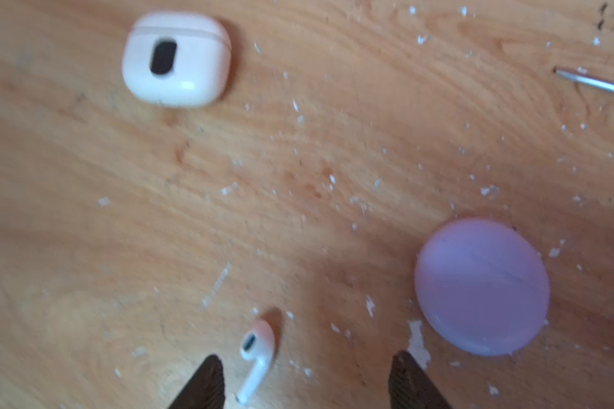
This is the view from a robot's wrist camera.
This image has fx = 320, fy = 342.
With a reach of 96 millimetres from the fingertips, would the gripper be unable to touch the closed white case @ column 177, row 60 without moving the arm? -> Yes
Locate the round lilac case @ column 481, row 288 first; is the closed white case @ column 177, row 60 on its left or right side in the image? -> left
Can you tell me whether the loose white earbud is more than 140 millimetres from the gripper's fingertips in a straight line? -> No
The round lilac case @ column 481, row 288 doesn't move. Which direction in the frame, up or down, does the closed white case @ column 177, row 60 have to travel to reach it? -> down
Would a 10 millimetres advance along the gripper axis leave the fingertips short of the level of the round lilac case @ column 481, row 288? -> Yes
